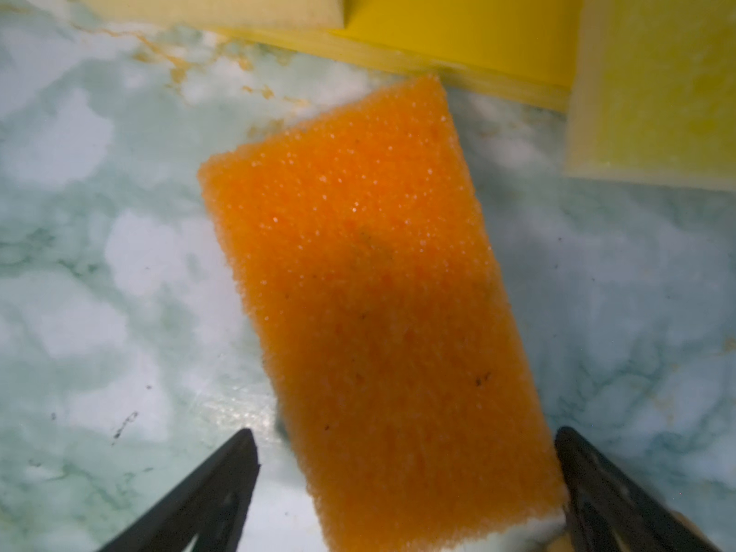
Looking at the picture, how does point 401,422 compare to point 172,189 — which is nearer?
point 401,422

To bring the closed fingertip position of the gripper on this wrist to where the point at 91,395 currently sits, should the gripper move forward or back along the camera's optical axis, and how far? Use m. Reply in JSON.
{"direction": "forward", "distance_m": 0.022}

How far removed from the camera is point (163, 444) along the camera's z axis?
11.7cm

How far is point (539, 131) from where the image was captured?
0.316 feet

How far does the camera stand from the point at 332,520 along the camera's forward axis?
8.7 centimetres

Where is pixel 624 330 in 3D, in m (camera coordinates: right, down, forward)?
(0.087, 0.017, 0.098)

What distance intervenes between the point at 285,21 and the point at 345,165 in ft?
0.143

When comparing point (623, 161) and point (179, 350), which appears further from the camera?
point (179, 350)

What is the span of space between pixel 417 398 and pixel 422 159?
6.0 centimetres

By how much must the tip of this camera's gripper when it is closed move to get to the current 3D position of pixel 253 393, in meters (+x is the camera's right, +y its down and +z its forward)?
(-0.048, -0.011, 0.016)

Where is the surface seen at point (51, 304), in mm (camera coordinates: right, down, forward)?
(-108, 9, 117)

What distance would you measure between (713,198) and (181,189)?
0.178 m

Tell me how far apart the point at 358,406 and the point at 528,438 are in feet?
0.150

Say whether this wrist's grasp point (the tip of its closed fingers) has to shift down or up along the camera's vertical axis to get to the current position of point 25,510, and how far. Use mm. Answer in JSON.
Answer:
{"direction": "down", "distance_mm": 29}

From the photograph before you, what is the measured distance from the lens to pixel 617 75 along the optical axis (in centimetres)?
6.9

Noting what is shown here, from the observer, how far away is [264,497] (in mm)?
114

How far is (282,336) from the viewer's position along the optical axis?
86 millimetres

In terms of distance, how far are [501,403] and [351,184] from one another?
0.219 ft

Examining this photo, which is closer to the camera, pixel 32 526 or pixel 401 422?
pixel 401 422

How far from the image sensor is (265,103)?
0.343 feet

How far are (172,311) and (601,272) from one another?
146 mm

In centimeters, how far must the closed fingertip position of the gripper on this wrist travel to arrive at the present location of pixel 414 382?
2.6

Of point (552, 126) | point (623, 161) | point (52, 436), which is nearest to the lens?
point (623, 161)

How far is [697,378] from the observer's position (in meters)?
0.096

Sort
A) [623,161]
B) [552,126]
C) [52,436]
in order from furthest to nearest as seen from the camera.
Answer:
1. [52,436]
2. [552,126]
3. [623,161]

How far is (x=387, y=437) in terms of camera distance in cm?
8.4

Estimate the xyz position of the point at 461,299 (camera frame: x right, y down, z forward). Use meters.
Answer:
(0.025, 0.006, 0.081)
